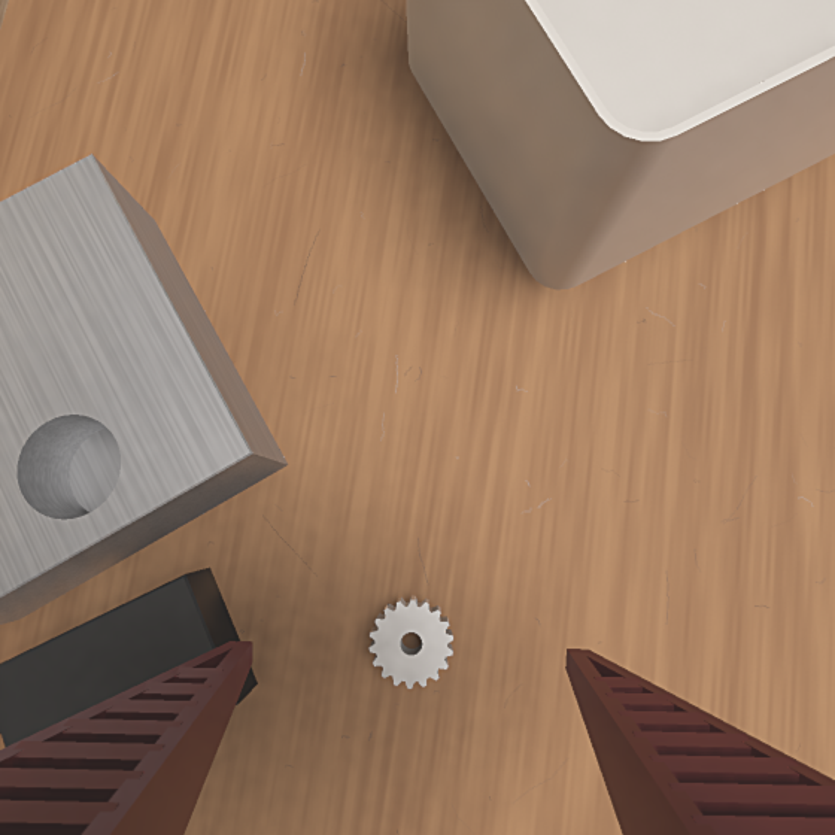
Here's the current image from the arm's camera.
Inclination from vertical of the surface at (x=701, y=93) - 90 degrees
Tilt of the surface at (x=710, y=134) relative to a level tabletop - 90 degrees
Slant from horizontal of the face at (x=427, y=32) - 90 degrees
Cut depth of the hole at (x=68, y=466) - 2.4 cm
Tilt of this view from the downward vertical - 9 degrees
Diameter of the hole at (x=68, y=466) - 2.9 cm
